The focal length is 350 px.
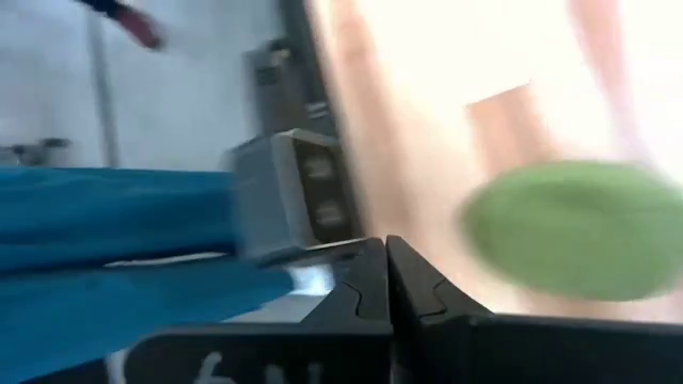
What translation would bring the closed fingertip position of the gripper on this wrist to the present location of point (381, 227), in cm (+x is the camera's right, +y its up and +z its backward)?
(0.5, 0.4, -4.7)

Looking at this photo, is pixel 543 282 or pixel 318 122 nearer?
pixel 543 282

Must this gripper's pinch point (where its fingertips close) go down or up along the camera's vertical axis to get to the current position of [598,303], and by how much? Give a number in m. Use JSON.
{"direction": "down", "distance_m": 0.019}

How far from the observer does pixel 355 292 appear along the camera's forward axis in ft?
0.225

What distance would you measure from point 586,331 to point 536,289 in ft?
0.350

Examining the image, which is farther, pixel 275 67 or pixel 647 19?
pixel 275 67

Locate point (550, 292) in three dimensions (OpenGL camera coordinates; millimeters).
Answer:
(75, -36, -126)

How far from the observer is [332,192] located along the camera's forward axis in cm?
14.1

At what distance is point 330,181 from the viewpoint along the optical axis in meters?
0.142

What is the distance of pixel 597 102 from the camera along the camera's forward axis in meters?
0.120

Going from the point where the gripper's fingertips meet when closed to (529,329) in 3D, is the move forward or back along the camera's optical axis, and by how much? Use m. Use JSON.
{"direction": "back", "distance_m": 0.073}

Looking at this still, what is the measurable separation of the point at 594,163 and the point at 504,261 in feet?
0.155

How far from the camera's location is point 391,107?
0.155 m

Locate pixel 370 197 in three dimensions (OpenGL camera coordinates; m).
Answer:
(0.011, -0.001, -0.159)

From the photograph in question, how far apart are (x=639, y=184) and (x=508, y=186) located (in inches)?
1.58

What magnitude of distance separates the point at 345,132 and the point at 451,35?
0.062m

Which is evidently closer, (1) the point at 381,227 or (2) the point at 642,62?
(2) the point at 642,62

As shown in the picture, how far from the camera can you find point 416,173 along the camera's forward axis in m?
0.149

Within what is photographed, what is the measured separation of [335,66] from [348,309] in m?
0.135

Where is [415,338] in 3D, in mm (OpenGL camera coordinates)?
(14, -28, -68)

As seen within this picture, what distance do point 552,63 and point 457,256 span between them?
3.20 inches

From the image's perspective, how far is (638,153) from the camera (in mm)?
114

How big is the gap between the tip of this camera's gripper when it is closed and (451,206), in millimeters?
49

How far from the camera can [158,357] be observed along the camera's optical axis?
35 millimetres

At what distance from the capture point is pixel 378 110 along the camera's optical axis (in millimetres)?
158
